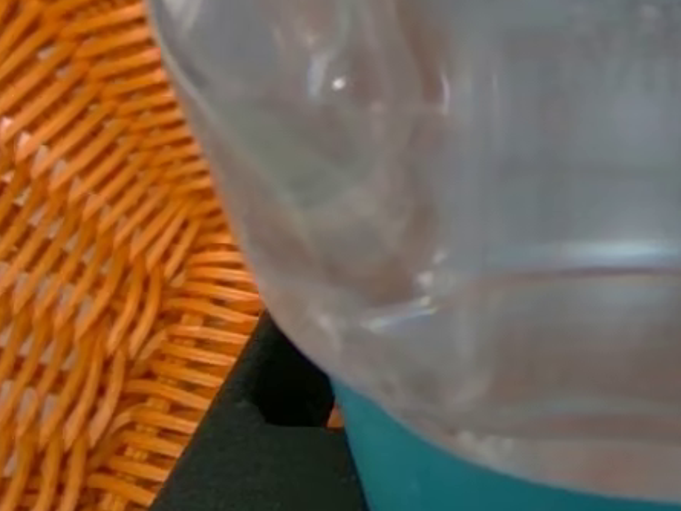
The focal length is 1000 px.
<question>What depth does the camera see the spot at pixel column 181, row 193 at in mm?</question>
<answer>267 millimetres.</answer>
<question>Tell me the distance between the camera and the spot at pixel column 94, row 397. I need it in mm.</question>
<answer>250 millimetres.</answer>
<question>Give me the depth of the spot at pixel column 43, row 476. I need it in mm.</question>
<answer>It's roughly 237 millimetres from the lens.</answer>
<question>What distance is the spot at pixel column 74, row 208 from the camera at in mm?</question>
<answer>Estimated at 246 millimetres.</answer>
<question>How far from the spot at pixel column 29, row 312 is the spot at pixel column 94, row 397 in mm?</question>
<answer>Around 26 millimetres.</answer>
